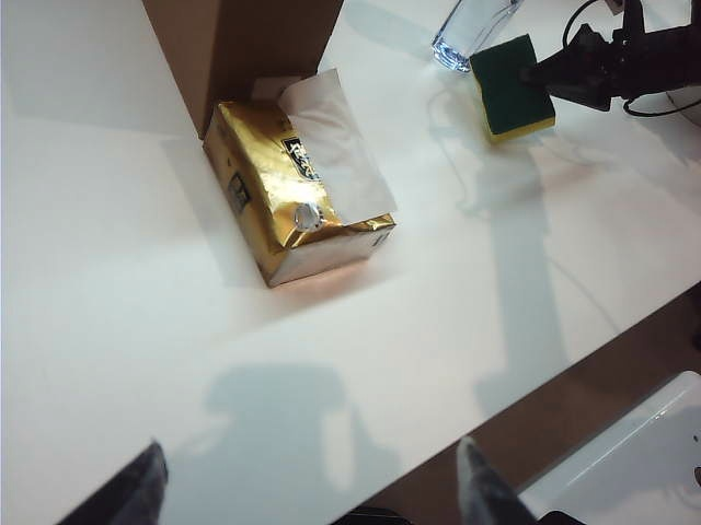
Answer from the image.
Could you work out the full three-part move from my fingertips to the box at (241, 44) in m?
=> Left 0.076 metres / up 0.045 metres / forward 0.310 metres
State whether the gold pack appears left or right of the gripper.
=> Left
How much more must the gripper move forward for its fingers to be level with the gold pack in m?
=> About 0.272 metres
